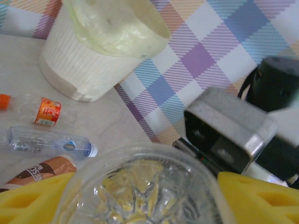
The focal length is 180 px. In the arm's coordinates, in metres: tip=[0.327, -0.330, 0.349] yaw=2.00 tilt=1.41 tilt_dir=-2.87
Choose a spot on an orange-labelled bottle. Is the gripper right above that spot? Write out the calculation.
Orange-labelled bottle: at (42, 110)
Going straight down, the gripper lands at: (107, 205)
Offset right in the image: about -0.057 m
Offset up in the image: about 0.255 m
Image right, in the arm's axes = (cos(yaw), sin(yaw)) = (cos(2.00), sin(2.00)) = (-0.416, 0.909)
Image up, in the arm's axes = (-sin(yaw), cos(yaw)) = (-0.909, -0.416)
Move = offset right * image right + offset up * image up = -0.057 * (-0.416, 0.909) + 0.255 * (-0.909, -0.416) = (-0.208, -0.158) m
Goal = tip + move = (0.327, -0.330) + (-0.208, -0.158) = (0.119, -0.488) m
Distance to move = sqrt((-0.208)^2 + (-0.158)^2) = 0.261 m
Lined up (within 0.02 m)? 0.261 >= 0.02, so no
